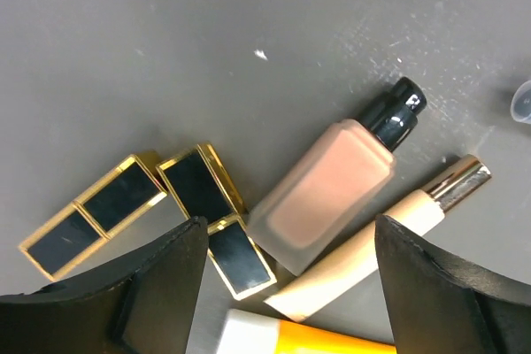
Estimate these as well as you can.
Input: Treating the picture as a map oriented with south at the top, which is further south: the black cap at (390, 117) or the white cap at (249, 341)?
Output: the black cap
Input: Which side edge of the image is the black cap at (390, 117) not close to, right or left?
Output: left
Input: Which edge of the black-gold palette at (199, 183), right or left as the camera sees it, should a person grab to hold it at the end nearest the gripper?
Output: right
Input: From the camera's perspective, should a hand pushing the black-gold palette sideways toward the gripper start on its left or right side?
Output: left
Input: If tape were laid horizontally from the left edge of the picture, which would it reach only using more tape, the white cap at (249, 341) or the black cap at (390, 117)?
Output: the black cap
